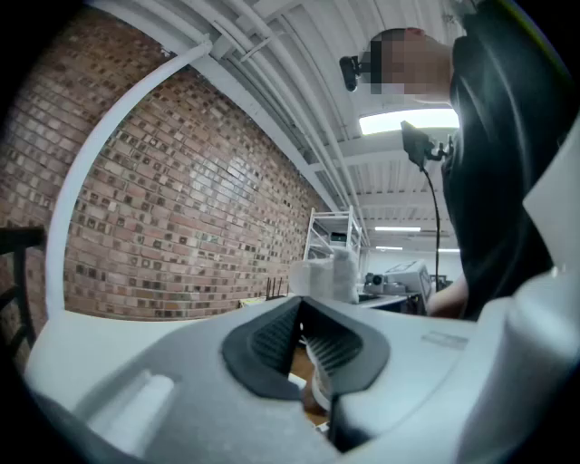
Query: Can you tell how far the point at 333,160 is from the camera? (Unit: mm)
Result: 1780
Query: Is the point at 231,157 set back farther from the camera than the point at 391,254? Yes or no?
Result: no
Query: Estimate the camera's range to the point at 243,300. (Unit: mm)
Result: 1056
Query: What is the direct line distance between the point at 231,157 and the point at 256,183? (Unit: mm)
Result: 325
Query: checking depth order, the point at 256,183 or the point at 193,246 nearer the camera?
Result: point at 193,246
